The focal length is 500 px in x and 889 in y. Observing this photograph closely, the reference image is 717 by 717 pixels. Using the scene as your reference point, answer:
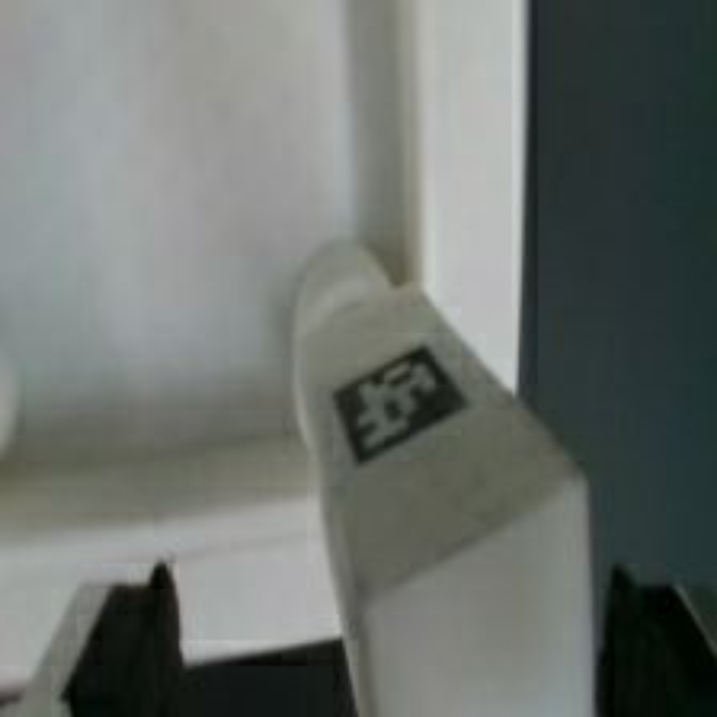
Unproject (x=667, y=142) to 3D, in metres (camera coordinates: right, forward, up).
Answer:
(0.101, 0.169, 0.039)

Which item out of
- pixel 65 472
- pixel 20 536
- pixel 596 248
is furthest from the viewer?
pixel 596 248

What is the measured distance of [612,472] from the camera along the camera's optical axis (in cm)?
18.8

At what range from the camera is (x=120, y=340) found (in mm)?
153

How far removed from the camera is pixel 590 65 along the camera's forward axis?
16.1 cm

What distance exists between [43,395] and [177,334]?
0.134 feet

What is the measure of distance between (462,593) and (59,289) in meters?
0.13

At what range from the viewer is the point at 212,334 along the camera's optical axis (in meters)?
0.16

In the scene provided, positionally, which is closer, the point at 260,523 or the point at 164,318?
the point at 260,523

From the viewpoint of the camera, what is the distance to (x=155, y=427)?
157mm

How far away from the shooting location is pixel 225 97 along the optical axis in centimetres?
14.6

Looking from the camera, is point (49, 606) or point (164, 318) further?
point (164, 318)

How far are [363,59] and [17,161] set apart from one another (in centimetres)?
9.8

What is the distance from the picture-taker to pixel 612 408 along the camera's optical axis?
0.601 ft

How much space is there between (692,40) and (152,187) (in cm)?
17.2

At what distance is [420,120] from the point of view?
131mm

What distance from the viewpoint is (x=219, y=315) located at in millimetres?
156

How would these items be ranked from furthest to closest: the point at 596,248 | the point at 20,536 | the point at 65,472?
the point at 596,248 → the point at 65,472 → the point at 20,536

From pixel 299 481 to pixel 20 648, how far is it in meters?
0.08

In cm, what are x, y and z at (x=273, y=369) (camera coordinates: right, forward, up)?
(-2.9, 16.1, -0.3)

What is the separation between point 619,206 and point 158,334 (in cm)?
15.1

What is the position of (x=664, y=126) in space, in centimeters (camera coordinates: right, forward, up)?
(9.9, 16.8, 4.2)

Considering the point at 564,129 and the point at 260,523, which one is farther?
the point at 564,129
